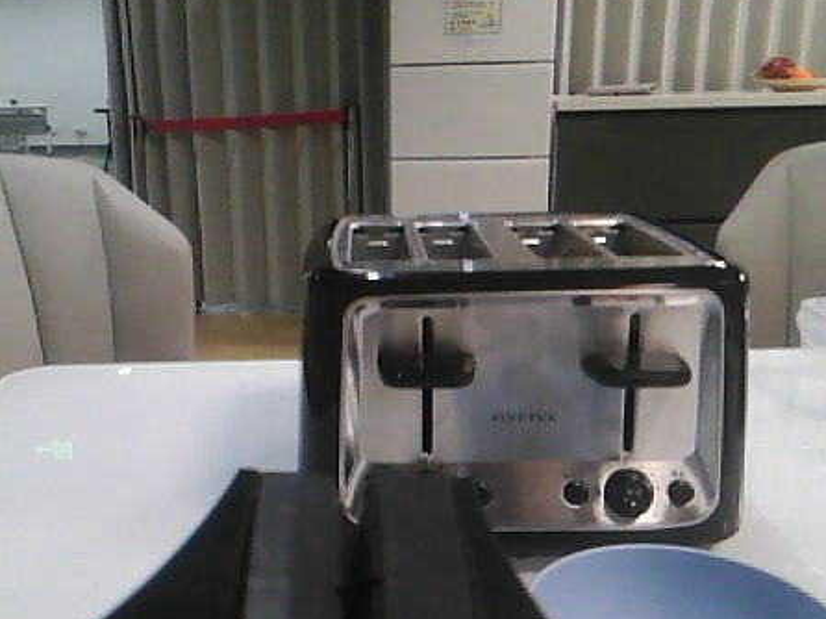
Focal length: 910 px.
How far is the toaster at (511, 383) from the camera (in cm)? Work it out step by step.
True size ≈ 24.7 cm
Opposite edges: (302, 383), (743, 383)
Apparent size = 743 − 302 = 441 px
Distance from the camera = focal length × true size ÷ apparent size = 910 × 24.7 ÷ 441 = 51.0 cm
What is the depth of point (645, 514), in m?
0.519
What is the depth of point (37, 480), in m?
0.666
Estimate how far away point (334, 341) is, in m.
0.506
